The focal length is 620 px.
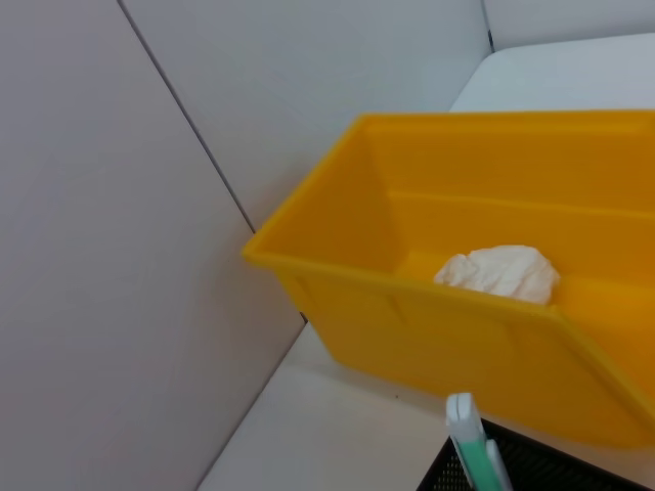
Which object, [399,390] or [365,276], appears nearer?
[365,276]

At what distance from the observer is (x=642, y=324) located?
1.186 feet

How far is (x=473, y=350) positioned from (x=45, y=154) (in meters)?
0.23

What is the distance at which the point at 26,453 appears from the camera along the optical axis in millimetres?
305

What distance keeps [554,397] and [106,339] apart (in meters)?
0.23

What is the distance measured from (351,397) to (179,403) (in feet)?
0.36

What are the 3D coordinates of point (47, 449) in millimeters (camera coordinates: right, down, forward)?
(-136, 101, 314)

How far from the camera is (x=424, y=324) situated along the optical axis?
0.31 m

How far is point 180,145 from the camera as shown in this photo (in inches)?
14.20

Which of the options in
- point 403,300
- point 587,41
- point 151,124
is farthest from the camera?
point 587,41

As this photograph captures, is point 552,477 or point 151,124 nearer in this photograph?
point 552,477

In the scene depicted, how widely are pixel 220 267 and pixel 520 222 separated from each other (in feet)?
0.63

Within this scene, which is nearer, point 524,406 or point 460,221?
point 524,406

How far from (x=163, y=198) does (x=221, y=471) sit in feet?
0.59

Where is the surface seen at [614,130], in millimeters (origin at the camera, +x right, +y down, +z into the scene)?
(150, -60, 322)

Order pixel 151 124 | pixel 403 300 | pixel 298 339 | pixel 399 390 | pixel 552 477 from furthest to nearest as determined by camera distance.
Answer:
pixel 298 339, pixel 399 390, pixel 151 124, pixel 403 300, pixel 552 477

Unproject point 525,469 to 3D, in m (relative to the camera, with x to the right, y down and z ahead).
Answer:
(0.076, 0.082, 0.232)

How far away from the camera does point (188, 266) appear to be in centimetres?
37.5

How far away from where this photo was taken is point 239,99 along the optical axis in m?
0.40

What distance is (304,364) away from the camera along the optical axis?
0.44m

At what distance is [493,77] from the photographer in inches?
25.17

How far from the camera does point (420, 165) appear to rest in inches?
16.24

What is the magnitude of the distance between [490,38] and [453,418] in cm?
55.8
